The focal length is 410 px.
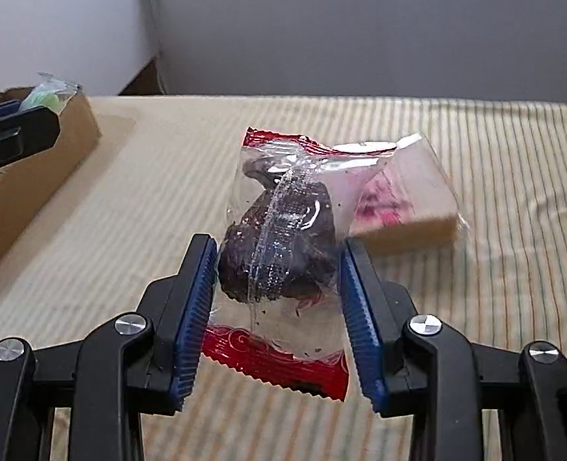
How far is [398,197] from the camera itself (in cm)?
25.5

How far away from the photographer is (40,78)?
1.721 ft

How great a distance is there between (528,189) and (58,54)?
67.2cm

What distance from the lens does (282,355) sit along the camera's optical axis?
0.116 m

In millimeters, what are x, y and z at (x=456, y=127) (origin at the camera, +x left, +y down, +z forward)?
(-159, -88, 341)

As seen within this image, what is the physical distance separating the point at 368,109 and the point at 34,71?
500 mm

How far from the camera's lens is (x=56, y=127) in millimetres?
151

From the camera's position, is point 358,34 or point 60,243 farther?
point 358,34

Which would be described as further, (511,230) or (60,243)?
(60,243)

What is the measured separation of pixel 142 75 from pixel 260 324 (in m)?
0.857

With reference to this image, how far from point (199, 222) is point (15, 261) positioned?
0.542 feet

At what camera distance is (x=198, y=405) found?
21.1 cm

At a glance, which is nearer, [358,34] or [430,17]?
[430,17]

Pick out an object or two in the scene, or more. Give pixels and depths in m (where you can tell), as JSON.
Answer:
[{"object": "cardboard box", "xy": [5, 201], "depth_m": 0.280}, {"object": "dark brown cake", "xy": [276, 235], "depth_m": 0.111}, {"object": "green candy", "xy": [45, 100]}]

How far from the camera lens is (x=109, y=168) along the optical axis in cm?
36.0

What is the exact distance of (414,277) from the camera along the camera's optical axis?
0.826ft

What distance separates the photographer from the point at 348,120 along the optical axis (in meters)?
0.366

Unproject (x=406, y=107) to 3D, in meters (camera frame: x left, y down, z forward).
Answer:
(-0.119, -0.114, 0.368)
